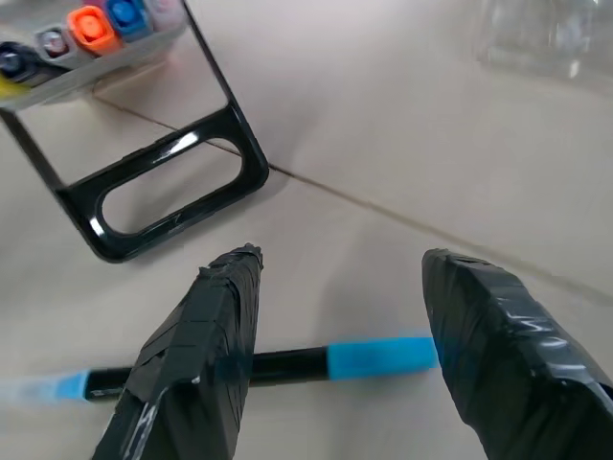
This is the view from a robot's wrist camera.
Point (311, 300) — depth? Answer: 12.8cm.
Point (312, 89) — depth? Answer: 19.0cm.
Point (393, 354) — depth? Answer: 11.2cm.
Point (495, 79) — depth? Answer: 17.5cm.
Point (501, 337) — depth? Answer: 6.2cm.
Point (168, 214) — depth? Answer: 16.0cm.
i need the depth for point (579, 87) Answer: 16.3cm.
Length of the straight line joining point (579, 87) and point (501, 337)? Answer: 15.6cm.
